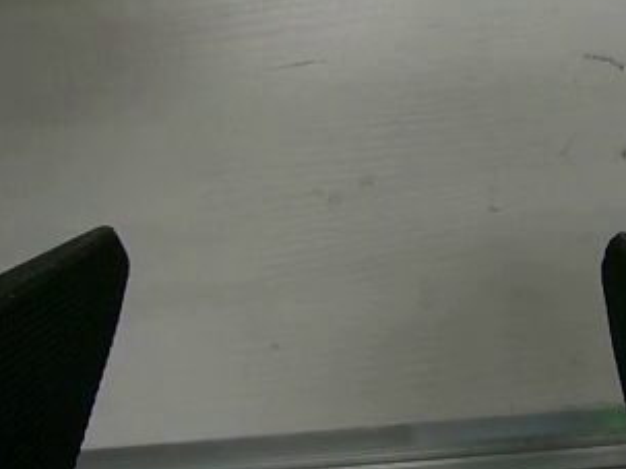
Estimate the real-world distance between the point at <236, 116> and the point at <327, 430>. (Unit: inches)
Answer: Straight-line distance, the point at <236, 116> to the point at <327, 430>: 5.5 inches.
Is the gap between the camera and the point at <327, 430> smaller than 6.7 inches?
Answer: no
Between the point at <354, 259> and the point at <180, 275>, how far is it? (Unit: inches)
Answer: Straight-line distance, the point at <180, 275> to the point at <354, 259>: 2.9 inches.
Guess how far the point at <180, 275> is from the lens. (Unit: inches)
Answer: Along the camera's viewing axis, the point at <180, 275> is 13.5 inches out.
